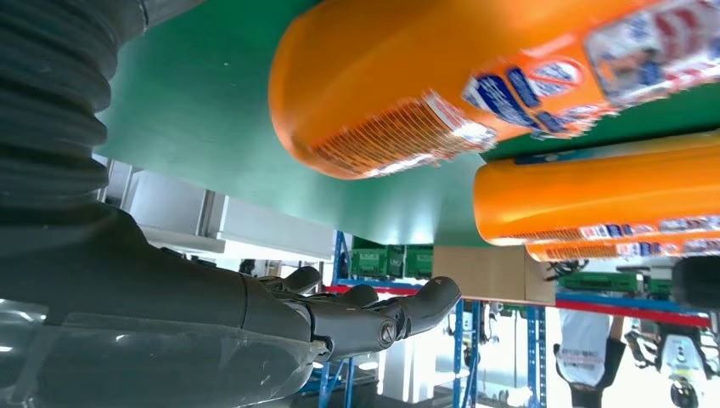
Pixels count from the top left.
Question: Say how far point (x=516, y=259) is from point (x=478, y=263). Measure in cm.
Answer: Somewhere around 7.6 centimetres.

Question: How far away does point (x=647, y=190) sit from the point where this was shot (cm)?
Answer: 24.1 centimetres or so.

Question: between point (x=645, y=203) and point (x=478, y=263) which is further from camera
Answer: Point (x=478, y=263) lies farther out.

Question: Find the real distance, not the image one, between point (x=647, y=190) and point (x=469, y=268). Measure in cm.
Answer: 55.5 centimetres or so.

Question: Can you tell how far point (x=469, y=268) is from the camera (cm)?
Answer: 77.6 centimetres from the camera.

Question: Point (x=711, y=188) vs point (x=516, y=259), which is nearer the lens?
Answer: Looks like point (x=711, y=188).

Question: If I drew a straight line from point (x=711, y=188) to point (x=645, y=203), how long would it be (cm)?
Answer: Looks like 3.3 centimetres.

